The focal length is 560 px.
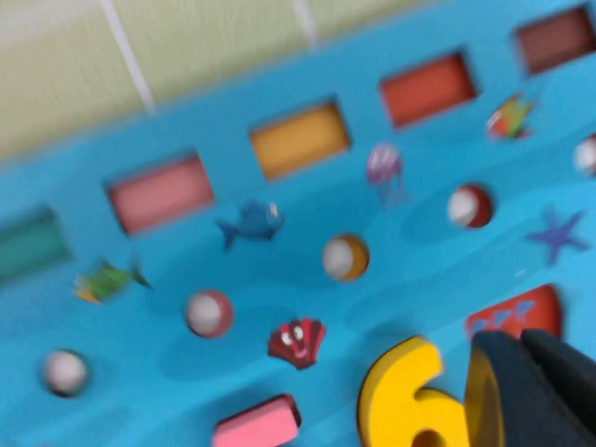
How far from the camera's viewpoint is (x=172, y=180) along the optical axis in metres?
0.146

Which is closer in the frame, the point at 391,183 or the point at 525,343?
the point at 525,343

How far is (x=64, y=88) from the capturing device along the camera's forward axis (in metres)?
0.145

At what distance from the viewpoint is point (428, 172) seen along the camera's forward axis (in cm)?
15.0

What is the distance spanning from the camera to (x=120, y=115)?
14.6cm

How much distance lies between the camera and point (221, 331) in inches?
5.73

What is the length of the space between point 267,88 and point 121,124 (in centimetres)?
3.8

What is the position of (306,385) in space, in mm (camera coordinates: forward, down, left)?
(147, 40, -2)

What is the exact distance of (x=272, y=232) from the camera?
0.146 m

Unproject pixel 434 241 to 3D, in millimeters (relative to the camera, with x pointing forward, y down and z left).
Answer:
(150, 3, -35)

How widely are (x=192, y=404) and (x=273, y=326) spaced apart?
28 mm

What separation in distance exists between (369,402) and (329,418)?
1.2cm

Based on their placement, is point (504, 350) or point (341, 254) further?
point (341, 254)

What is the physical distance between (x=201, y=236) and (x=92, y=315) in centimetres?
3.3

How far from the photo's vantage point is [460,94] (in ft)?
0.498

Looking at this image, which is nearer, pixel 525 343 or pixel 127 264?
pixel 525 343

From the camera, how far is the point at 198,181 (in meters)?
0.146

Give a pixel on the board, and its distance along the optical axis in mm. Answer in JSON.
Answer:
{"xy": [178, 270], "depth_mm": 145}
